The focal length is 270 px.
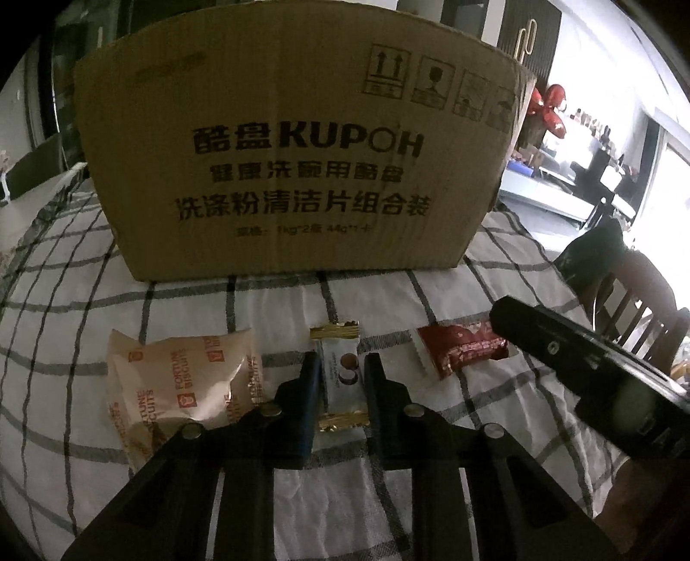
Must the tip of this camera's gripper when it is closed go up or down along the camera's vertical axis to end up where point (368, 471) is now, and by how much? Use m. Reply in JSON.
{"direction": "down", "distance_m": 0.044}

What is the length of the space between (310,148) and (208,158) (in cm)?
4.5

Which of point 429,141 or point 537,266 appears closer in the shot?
point 429,141

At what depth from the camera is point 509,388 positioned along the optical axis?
128mm

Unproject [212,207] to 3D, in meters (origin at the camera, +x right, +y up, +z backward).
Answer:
(-0.063, 0.042, -0.114)

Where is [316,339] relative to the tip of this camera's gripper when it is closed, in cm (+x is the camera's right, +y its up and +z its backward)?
(-1.3, 1.1, -0.5)

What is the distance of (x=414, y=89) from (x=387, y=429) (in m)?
0.13

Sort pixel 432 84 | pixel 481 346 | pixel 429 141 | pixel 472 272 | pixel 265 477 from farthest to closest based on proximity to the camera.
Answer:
pixel 472 272
pixel 481 346
pixel 429 141
pixel 432 84
pixel 265 477

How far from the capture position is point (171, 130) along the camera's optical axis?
3.10 inches

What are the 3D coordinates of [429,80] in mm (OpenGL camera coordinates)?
(37, 89, -80)

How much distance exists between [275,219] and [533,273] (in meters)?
0.23

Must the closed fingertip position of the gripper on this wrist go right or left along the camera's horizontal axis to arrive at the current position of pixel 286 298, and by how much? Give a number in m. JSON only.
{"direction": "left", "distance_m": 0.032}

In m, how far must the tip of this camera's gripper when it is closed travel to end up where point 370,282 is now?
0.06

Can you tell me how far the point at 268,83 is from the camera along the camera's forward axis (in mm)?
75

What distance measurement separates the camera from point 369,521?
8.2 cm

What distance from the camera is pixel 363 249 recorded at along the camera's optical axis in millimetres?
154

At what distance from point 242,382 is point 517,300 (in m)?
0.12

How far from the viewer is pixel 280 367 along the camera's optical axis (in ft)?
0.41

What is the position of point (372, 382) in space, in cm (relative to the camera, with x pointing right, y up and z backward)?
(1.2, -3.4, -9.6)

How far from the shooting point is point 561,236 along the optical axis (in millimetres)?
1962

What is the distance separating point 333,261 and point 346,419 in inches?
3.56

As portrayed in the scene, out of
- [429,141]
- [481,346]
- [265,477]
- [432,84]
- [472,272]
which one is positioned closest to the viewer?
[265,477]

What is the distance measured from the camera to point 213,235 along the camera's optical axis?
0.416 ft

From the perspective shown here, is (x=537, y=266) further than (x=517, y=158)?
No

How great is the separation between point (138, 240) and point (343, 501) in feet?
0.55

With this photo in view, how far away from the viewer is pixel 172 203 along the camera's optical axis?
0.346 ft

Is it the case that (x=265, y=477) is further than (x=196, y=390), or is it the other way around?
(x=196, y=390)
